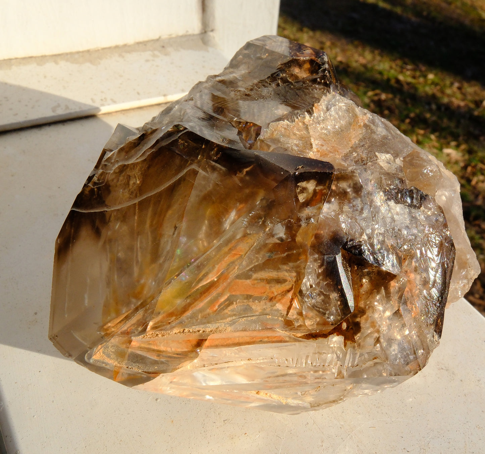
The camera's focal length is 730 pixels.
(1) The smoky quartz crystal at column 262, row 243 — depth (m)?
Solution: 0.244 metres
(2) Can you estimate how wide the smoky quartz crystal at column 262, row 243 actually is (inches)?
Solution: 5.7 inches
